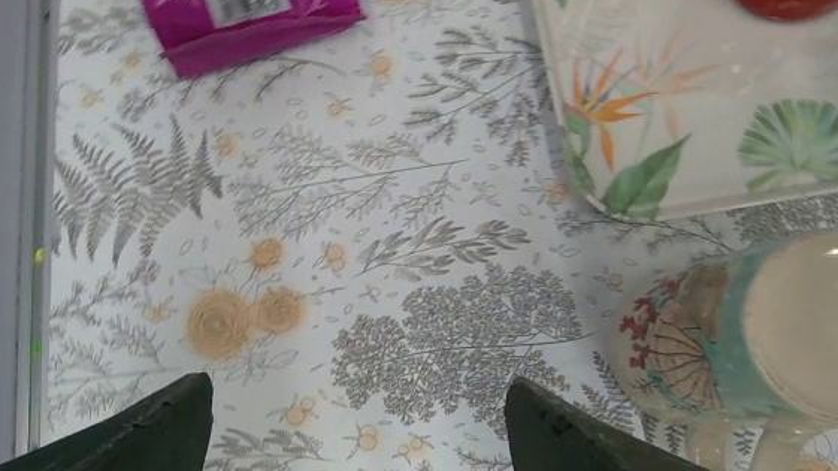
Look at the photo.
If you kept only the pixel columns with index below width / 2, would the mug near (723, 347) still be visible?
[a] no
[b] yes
a
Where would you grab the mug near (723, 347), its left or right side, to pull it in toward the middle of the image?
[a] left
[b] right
a
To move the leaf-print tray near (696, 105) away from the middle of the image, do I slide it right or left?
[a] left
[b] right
b
